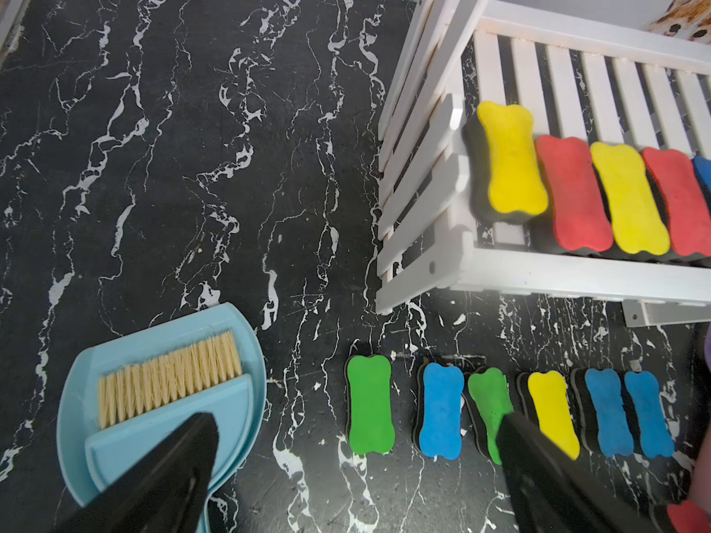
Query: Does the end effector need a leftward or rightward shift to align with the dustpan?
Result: left
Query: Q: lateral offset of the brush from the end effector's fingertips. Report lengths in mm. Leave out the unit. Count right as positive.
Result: -154
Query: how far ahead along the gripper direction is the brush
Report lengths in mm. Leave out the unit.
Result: 111
